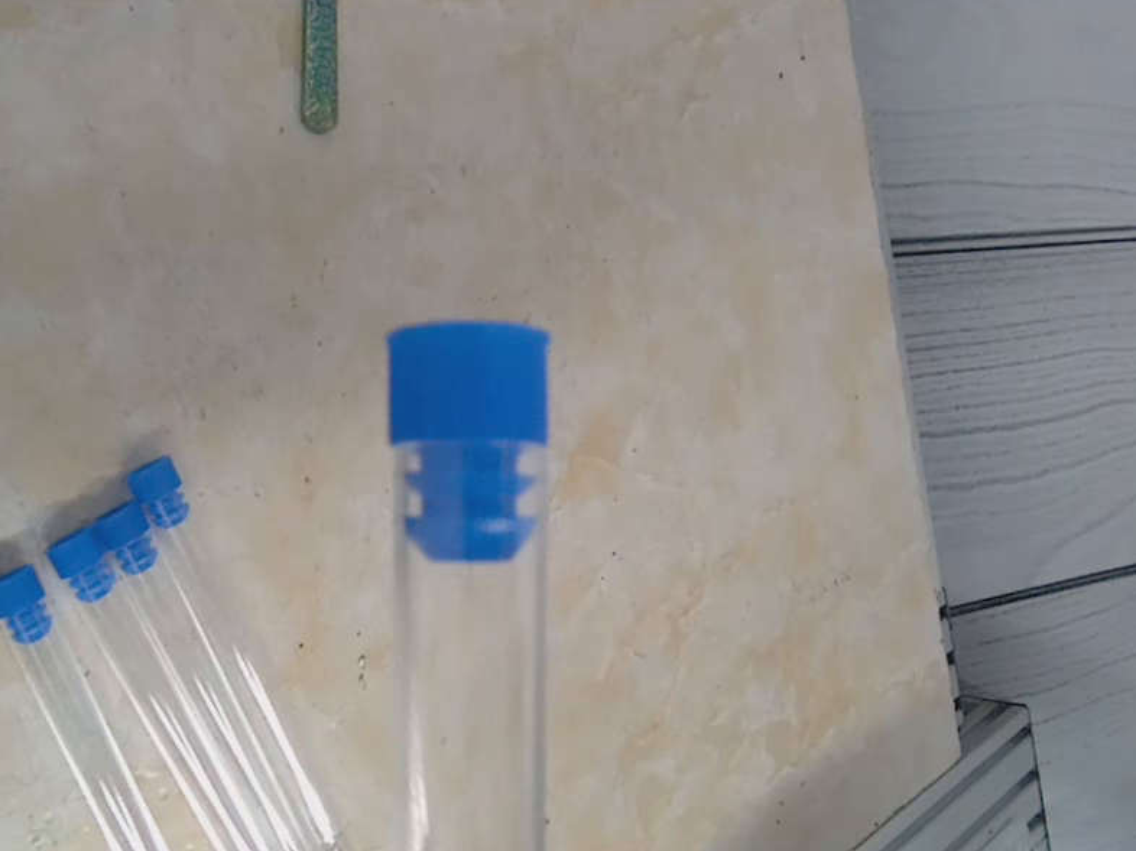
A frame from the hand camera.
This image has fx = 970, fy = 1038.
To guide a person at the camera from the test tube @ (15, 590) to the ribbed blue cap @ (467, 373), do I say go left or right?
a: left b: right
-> b
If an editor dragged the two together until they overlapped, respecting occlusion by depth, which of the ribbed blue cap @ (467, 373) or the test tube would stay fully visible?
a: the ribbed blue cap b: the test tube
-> a
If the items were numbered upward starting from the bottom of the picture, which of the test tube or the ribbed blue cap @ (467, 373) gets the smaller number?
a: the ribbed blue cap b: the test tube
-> b
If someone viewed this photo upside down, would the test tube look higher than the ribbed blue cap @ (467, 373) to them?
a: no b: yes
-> b
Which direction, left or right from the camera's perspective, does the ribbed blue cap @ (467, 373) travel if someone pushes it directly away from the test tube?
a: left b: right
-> b
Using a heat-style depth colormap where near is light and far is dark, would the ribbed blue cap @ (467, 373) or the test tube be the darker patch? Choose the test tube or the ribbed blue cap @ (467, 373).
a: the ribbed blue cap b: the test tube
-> b
